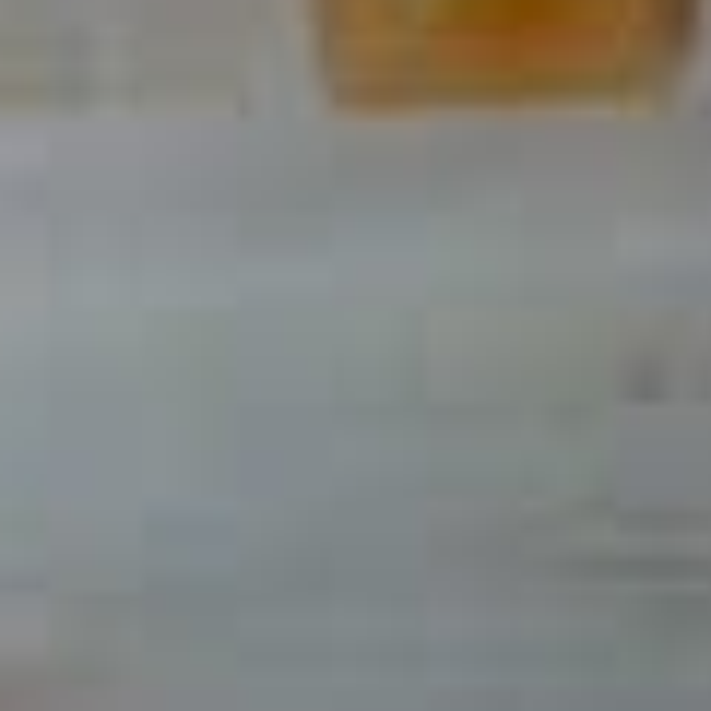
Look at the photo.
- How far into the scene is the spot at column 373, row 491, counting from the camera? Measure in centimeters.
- roughly 22.8 centimeters
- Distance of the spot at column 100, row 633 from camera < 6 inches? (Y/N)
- N
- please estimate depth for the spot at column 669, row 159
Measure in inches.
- roughly 8.1 inches
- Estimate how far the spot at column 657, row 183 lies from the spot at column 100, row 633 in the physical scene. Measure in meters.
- roughly 0.103 meters
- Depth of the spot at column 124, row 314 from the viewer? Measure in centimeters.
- roughly 21.5 centimeters
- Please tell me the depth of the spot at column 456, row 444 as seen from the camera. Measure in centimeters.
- roughly 22.5 centimeters
